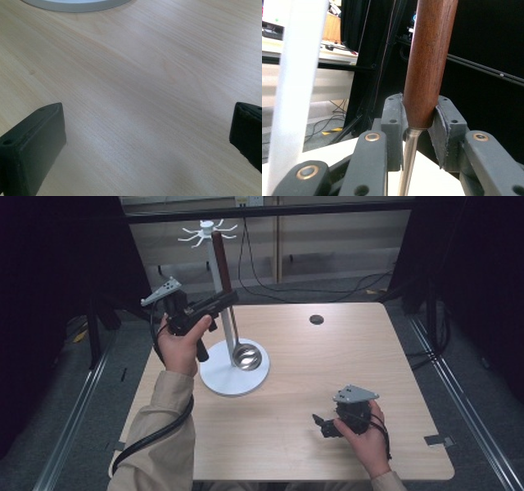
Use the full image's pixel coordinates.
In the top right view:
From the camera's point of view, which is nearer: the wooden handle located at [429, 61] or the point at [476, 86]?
The wooden handle located at [429, 61], by the look of it.
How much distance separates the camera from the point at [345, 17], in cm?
That's 191.2 cm.
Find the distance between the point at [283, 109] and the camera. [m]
Close to 0.105 m.
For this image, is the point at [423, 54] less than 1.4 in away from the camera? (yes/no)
No
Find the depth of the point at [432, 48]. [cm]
Looks like 8.4 cm.
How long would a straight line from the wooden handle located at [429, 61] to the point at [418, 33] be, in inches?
About 0.6 in.
